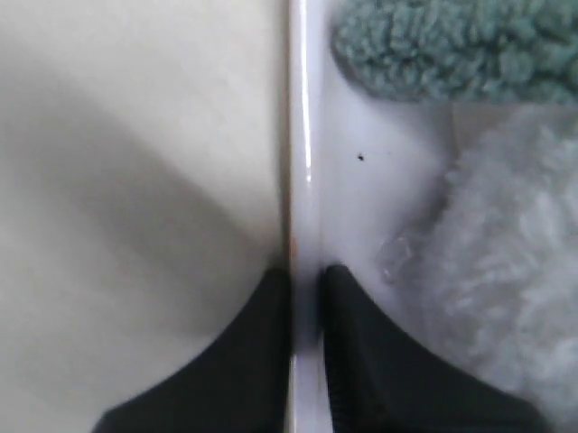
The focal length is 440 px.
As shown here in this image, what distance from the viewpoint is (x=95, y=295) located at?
0.108 metres

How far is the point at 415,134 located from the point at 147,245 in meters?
0.072

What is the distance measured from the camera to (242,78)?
0.105 m

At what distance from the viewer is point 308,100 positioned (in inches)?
4.25

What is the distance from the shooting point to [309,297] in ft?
0.392

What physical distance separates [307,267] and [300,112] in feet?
0.133

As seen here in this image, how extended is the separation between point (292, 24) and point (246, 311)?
6.5cm

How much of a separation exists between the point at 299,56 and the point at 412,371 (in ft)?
0.236

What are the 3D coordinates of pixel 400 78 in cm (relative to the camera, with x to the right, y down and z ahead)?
(2.5, -2.6, 9.8)

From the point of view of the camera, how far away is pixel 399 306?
0.121 meters

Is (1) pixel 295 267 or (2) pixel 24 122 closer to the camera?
(2) pixel 24 122

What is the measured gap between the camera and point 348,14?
10.2 cm

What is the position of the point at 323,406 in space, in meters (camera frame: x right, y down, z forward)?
(0.010, 0.060, 0.130)

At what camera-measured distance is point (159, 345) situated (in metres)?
0.116

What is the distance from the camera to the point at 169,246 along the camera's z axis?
0.110 meters

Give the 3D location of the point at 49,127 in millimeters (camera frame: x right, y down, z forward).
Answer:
(-51, -15, 96)

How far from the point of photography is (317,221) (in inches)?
4.55

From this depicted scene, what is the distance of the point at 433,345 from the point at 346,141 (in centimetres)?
5.5

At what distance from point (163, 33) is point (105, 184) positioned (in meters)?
0.036
